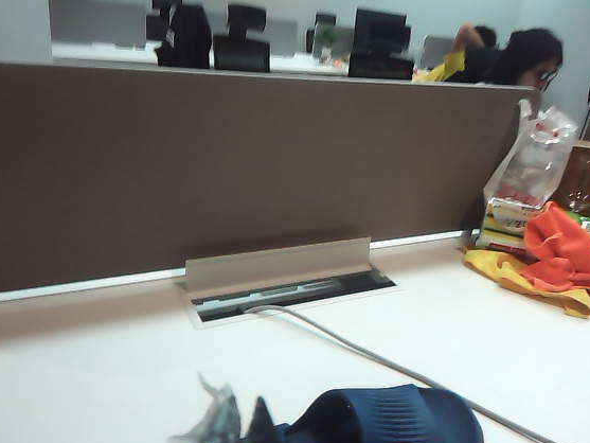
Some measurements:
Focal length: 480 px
<question>Estimate the camera's range to the surface at (299, 362). (in inches) Leave out the unit.</question>
<answer>26.1</answer>
<question>What's the distance from my viewpoint to the surface at (177, 241)? (in inches) Leave out the unit.</question>
<answer>31.1</answer>
<question>For this image, determine the depth of the surface at (426, 138). (in inches) Leave out the unit.</question>
<answer>36.2</answer>
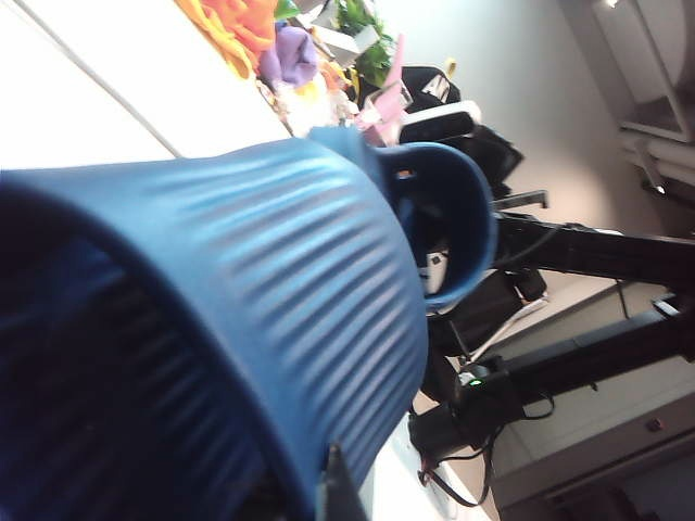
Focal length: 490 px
<question>Estimate the camera's range to the surface at (518, 58). (in inches) Leave out the unit.</question>
<answer>112.7</answer>
<question>What's the distance from my viewpoint to the surface at (147, 121)? (in inches) Leave out the unit.</question>
<answer>17.6</answer>
<question>For this image, determine the depth of the surface at (583, 17). (in inches) Leave out the unit.</question>
<answer>107.5</answer>
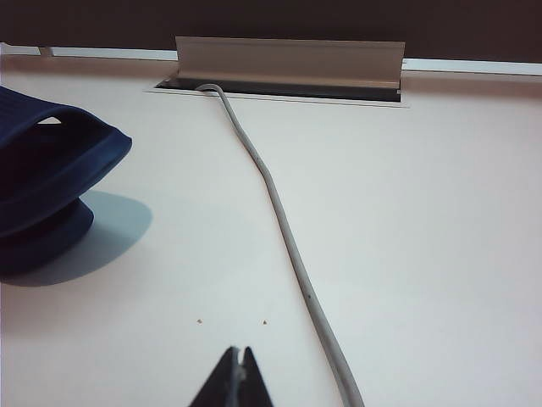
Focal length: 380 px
<question>Estimate the camera's range to the surface at (468, 13). (in inches) Leave out the unit.</question>
<answer>21.4</answer>
<question>What's the distance from my viewpoint to the surface at (120, 348)? (in inches) Leave out the unit.</question>
<answer>9.1</answer>
<question>For this image, determine the depth of the surface at (284, 110). (in inches) Leave out the unit.</question>
<answer>20.4</answer>
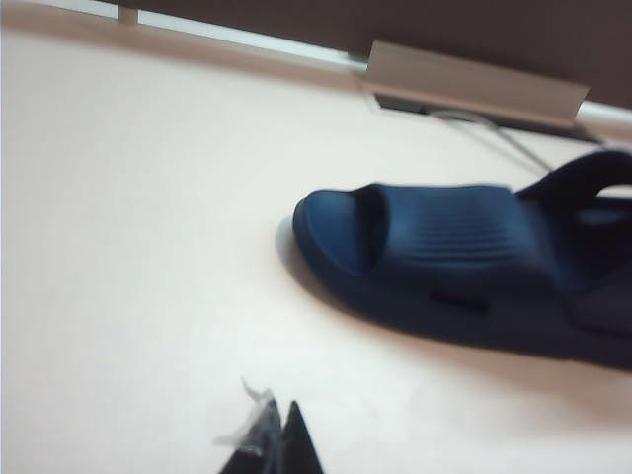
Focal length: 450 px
<question>Estimate the camera's range to the surface at (226, 219). (in inches) Leave out the unit.</question>
<answer>12.8</answer>
<question>What's the distance from my viewpoint to the surface at (420, 72)? (in inches) Leave out the unit.</question>
<answer>25.4</answer>
<question>For this image, determine the depth of the surface at (30, 372). (in inches) Leave out the unit.</question>
<answer>8.1</answer>
